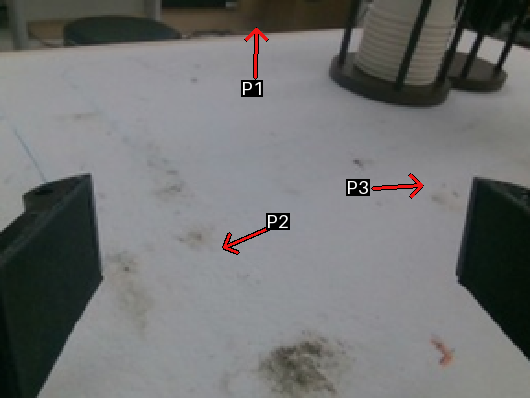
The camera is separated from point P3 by 27 cm.
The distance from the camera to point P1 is 276 cm.
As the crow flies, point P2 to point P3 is 13 cm.
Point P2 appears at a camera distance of 19 cm.
